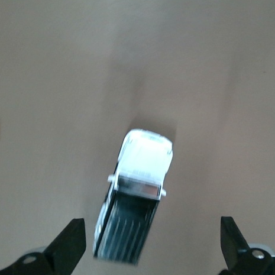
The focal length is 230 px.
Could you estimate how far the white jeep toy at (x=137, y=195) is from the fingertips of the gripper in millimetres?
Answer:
49mm
